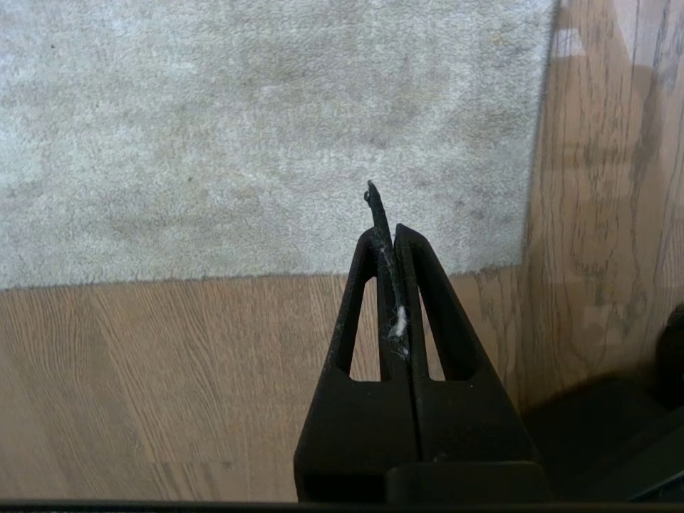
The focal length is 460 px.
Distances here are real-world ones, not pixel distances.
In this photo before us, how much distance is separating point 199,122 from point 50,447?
0.516 metres

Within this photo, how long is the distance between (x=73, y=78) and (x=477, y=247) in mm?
414

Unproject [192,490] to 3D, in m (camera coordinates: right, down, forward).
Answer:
(-0.212, 0.333, 0.652)

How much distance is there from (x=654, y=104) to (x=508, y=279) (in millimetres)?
213

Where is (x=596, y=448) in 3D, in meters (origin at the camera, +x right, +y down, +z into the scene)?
(0.256, 0.193, 0.453)

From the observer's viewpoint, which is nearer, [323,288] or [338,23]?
[338,23]

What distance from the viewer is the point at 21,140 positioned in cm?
45.7

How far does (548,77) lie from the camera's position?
41.4 centimetres

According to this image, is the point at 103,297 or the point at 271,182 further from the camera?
the point at 103,297

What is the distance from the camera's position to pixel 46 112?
0.444m

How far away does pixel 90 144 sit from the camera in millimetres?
453

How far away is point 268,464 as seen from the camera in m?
0.624

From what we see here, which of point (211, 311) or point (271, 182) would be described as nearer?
point (271, 182)

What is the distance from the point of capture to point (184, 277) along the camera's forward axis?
1.663 ft

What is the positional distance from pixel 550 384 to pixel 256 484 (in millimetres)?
417

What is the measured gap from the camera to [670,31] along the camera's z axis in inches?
15.49

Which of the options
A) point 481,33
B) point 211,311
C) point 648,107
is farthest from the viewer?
point 211,311

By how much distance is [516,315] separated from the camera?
0.515 m

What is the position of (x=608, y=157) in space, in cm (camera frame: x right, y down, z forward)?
(25.7, -9.6, 43.9)

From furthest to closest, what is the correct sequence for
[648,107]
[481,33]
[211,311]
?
[211,311], [648,107], [481,33]

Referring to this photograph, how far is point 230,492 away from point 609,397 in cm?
51.1

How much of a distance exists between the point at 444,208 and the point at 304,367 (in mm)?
257

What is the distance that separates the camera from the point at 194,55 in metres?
0.415
